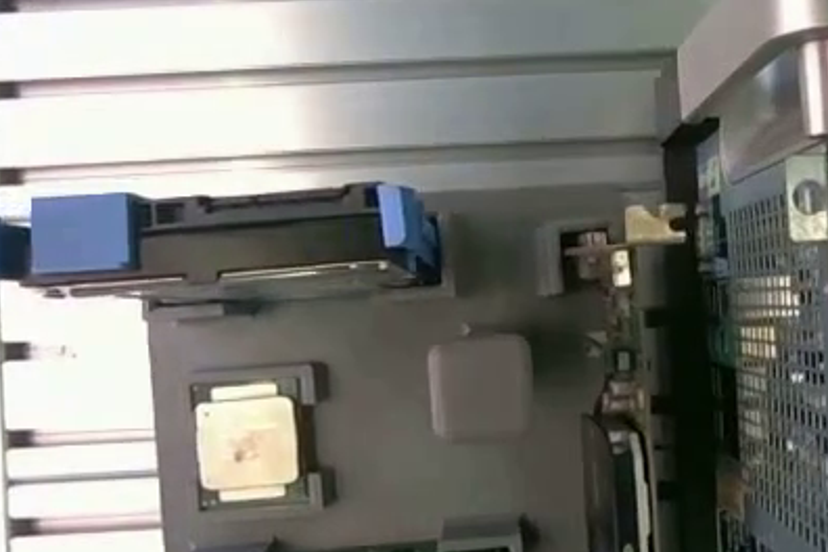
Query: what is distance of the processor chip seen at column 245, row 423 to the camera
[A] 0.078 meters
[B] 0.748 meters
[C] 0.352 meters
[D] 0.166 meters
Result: [C] 0.352 meters
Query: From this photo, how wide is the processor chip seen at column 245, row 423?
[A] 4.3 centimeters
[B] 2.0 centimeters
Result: [A] 4.3 centimeters
